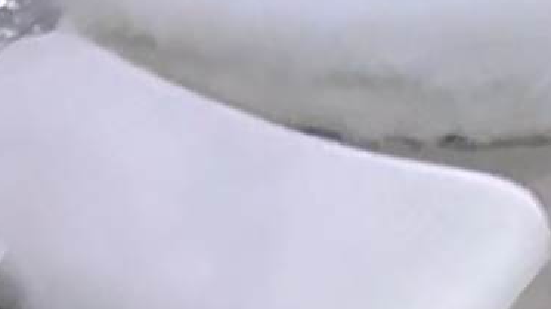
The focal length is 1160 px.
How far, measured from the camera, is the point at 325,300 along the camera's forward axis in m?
0.677

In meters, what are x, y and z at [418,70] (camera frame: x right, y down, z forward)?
(0.100, -0.059, 0.810)

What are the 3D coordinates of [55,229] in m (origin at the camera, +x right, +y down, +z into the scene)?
(-0.144, 0.049, 0.755)

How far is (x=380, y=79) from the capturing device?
822 millimetres

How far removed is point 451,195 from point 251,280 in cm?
13.3

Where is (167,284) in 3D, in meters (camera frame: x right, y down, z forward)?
(-0.068, 0.082, 0.729)

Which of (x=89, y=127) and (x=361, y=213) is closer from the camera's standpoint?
(x=361, y=213)

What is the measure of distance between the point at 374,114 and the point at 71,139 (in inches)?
8.74

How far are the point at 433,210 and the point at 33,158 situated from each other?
0.278 m

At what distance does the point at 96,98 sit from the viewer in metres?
0.797

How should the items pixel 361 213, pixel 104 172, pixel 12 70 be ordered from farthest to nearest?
1. pixel 12 70
2. pixel 104 172
3. pixel 361 213

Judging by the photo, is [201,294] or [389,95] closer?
[201,294]

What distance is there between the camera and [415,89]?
0.822 meters

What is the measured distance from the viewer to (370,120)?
85.4 centimetres

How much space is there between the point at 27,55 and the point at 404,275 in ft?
1.173

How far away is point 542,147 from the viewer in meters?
0.837

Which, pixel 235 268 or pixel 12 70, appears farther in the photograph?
pixel 12 70

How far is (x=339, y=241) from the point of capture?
2.282 ft

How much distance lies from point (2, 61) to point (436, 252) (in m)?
0.380

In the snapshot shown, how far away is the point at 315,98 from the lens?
842 mm

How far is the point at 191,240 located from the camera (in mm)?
739

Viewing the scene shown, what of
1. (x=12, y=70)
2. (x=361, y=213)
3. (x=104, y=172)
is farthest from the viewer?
(x=12, y=70)

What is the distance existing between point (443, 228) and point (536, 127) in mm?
181
